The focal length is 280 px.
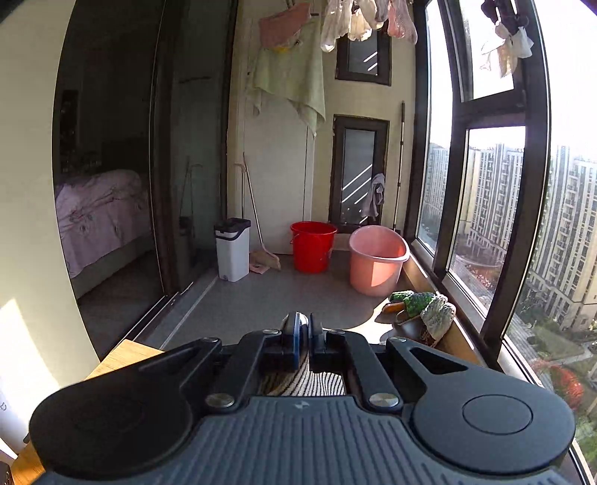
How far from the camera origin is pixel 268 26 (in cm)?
131.6

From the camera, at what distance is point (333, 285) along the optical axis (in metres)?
1.912

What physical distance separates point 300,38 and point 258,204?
4.406 feet

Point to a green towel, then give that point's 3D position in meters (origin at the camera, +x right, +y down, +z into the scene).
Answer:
(291, 78), at (-0.074, -1.171, 1.586)

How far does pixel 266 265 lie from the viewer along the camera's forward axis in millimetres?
2104

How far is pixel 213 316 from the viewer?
1.486m

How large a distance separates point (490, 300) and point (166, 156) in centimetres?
175.8

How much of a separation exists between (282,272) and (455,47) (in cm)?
192.8

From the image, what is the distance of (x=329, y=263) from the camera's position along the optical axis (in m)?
2.230

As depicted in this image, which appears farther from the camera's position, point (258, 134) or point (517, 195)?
point (258, 134)

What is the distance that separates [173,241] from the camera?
1443mm

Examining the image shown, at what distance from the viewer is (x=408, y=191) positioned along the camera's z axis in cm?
212.0

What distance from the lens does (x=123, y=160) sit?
1491 millimetres

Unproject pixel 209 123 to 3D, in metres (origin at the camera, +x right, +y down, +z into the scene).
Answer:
(-0.729, -1.016, 1.908)

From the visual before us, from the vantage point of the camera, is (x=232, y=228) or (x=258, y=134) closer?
(x=232, y=228)

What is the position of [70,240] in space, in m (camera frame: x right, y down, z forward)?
(-1.345, -0.073, 1.185)

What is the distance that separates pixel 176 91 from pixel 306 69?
864 mm

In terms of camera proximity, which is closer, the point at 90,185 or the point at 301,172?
the point at 90,185
